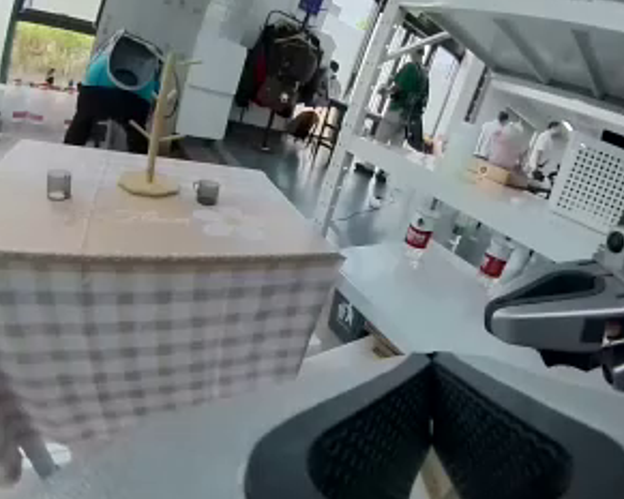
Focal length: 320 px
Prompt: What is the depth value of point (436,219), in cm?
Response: around 103.5 centimeters

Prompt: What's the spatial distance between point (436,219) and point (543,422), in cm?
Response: around 105.1 centimeters

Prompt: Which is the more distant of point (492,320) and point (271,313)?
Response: point (271,313)

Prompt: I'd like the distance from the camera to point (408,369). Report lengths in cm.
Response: around 9.7 centimeters

